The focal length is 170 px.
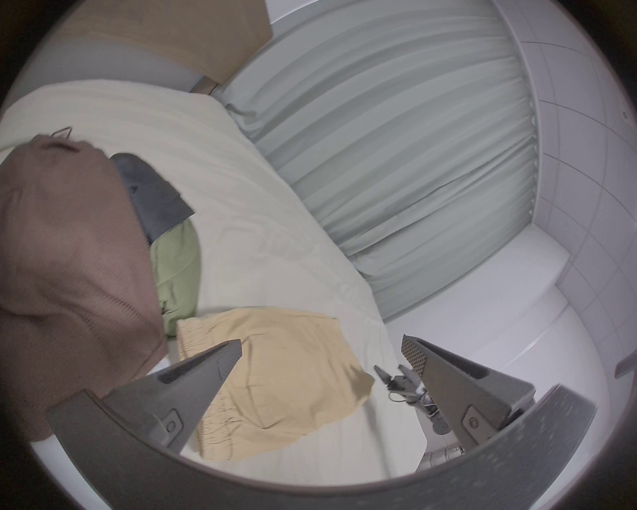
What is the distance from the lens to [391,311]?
1.998 meters

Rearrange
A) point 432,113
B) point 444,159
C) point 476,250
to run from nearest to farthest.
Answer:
point 432,113, point 444,159, point 476,250

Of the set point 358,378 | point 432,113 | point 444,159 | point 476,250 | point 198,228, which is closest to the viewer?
point 198,228

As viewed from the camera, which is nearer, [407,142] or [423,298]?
[407,142]

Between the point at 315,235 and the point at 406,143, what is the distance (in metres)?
0.857

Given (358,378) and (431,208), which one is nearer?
(358,378)

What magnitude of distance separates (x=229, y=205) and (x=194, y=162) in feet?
0.449

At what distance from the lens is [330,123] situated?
33.44 inches

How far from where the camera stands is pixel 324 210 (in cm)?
120.3

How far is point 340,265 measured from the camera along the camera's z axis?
3.565 ft

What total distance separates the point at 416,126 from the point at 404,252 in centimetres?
102.5

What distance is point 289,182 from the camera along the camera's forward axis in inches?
41.90

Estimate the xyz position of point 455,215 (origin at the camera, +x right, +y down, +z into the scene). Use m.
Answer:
(1.223, -0.354, 1.265)

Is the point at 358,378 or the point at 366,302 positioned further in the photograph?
the point at 366,302

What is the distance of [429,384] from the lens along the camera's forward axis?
0.063m

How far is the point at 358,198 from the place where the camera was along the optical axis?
116.1 cm

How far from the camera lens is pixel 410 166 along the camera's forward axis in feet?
3.361

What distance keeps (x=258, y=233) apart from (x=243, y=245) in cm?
8.8

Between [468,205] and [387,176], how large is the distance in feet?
2.933

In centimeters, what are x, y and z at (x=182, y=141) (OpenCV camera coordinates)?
(-33.6, -28.2, 30.6)

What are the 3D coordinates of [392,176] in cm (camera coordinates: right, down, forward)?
(51.4, -54.3, 106.7)

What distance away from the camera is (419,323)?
1866mm

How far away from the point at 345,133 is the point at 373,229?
72.1cm
